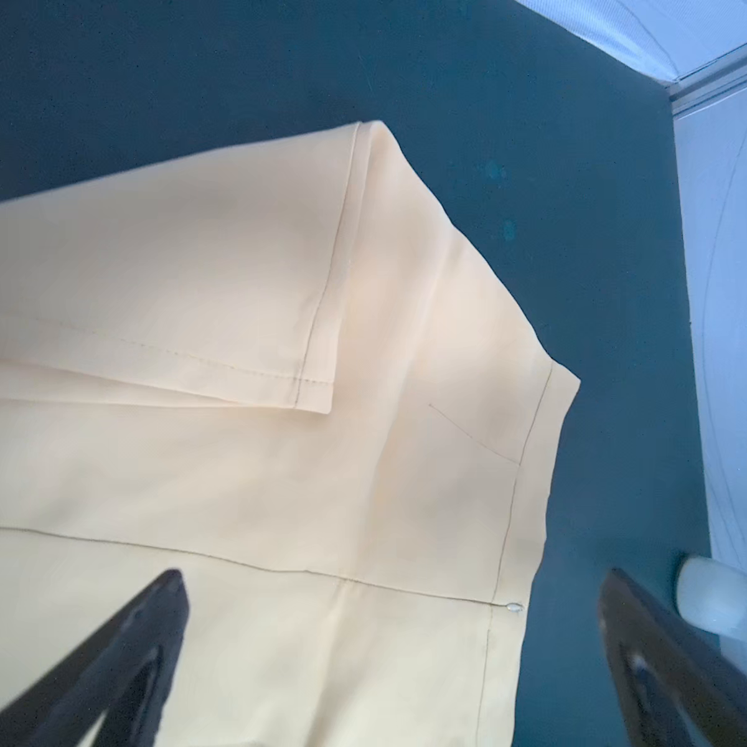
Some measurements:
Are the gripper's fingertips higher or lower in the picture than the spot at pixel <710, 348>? In the picture, the gripper's fingertips appear lower than the spot at pixel <710, 348>.
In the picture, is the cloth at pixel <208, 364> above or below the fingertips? The cloth at pixel <208, 364> appears above the fingertips in the picture.
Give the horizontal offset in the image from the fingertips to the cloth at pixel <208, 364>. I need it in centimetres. About 8 centimetres to the left.
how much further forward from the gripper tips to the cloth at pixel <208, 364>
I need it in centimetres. I'd say 11 centimetres.
